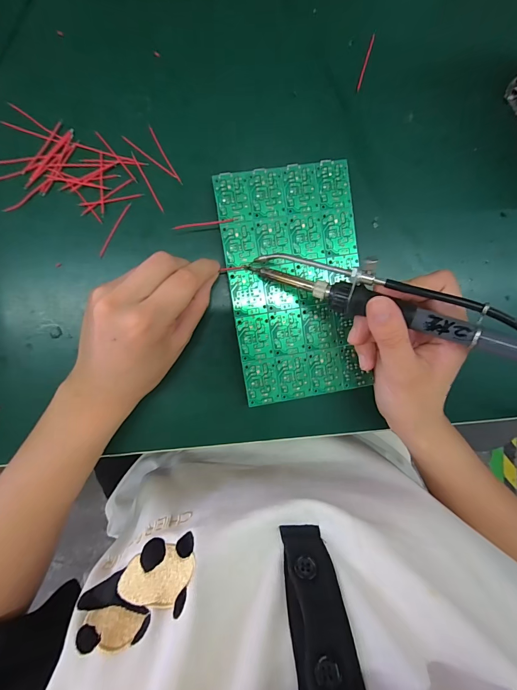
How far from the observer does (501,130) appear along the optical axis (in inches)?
10.92

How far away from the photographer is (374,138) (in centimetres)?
26.5

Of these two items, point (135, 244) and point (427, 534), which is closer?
point (427, 534)

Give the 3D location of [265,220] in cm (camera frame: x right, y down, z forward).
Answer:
(0.5, -9.4, 24.9)

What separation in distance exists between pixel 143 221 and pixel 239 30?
0.156 m

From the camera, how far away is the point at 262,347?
0.840 ft

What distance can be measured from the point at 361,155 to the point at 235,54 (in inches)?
4.72

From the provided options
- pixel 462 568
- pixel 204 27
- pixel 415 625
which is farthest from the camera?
pixel 204 27

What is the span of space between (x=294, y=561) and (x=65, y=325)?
0.740 ft

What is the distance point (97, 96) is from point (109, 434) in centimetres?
24.8

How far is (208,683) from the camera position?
0.442 ft

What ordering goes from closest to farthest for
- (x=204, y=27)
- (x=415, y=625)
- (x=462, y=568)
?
1. (x=415, y=625)
2. (x=462, y=568)
3. (x=204, y=27)

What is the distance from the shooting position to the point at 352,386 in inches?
10.47

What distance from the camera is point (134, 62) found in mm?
243

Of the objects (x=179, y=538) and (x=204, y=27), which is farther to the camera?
(x=204, y=27)

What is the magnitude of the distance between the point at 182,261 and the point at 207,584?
0.593 feet

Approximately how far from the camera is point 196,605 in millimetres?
149

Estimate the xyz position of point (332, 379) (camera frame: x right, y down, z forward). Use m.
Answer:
(0.059, 0.028, 0.264)

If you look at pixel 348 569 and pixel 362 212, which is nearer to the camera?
pixel 348 569

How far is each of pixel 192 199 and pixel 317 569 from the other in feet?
0.829

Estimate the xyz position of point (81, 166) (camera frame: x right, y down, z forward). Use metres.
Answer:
(-0.131, -0.132, 0.245)

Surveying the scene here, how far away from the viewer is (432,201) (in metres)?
0.275

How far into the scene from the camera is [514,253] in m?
0.285
